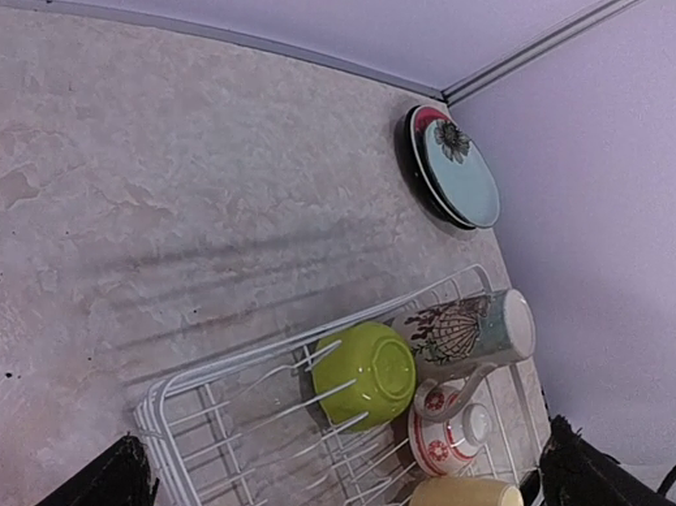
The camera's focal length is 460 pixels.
Taking x to grow rightward, would the offset dx = x_centre - x_object for the tall cream printed mug be positive or negative?
negative
Suppose the tall cream printed mug was the goal and the gripper had been traveling to the right as the camera sees it. Has it stopped short or overshot?
stopped short
